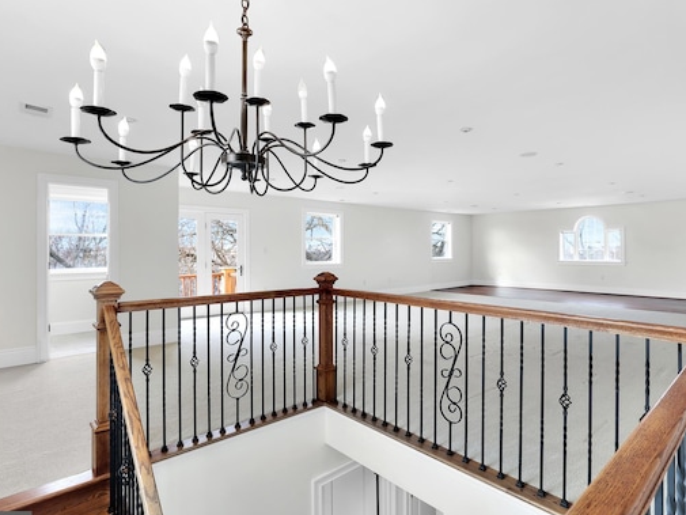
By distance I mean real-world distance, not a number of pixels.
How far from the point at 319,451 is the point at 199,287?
16.9 ft

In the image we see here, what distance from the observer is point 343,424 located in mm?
3061

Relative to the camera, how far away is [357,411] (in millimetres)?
3048

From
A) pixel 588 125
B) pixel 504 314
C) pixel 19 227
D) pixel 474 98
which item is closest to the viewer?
pixel 504 314

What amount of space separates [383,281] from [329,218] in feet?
7.78

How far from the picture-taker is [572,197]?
8.41m

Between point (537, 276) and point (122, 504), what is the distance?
1184 cm

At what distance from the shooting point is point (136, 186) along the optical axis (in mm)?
5292

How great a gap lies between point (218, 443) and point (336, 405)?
91 centimetres

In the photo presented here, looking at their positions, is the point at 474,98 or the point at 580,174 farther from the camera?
the point at 580,174

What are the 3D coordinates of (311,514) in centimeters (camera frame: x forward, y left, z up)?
(306, 23, -199)

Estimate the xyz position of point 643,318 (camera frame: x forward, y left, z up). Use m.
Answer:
(6.47, -5.34, -1.08)

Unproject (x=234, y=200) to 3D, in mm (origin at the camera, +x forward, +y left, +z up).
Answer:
(7782, 2100, 1129)

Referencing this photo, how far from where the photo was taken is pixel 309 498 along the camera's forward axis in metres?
3.10

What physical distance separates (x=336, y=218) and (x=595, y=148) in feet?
20.0

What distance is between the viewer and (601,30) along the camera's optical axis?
2001 millimetres

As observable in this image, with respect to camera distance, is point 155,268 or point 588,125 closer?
point 588,125

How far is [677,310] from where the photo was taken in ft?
24.1

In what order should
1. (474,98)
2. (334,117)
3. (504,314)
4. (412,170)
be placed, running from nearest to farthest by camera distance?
(334,117) → (504,314) → (474,98) → (412,170)

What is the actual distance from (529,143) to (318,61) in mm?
2825

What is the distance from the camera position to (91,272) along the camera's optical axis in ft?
23.2

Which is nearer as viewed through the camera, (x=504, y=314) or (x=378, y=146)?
(x=378, y=146)

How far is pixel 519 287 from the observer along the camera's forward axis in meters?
11.8
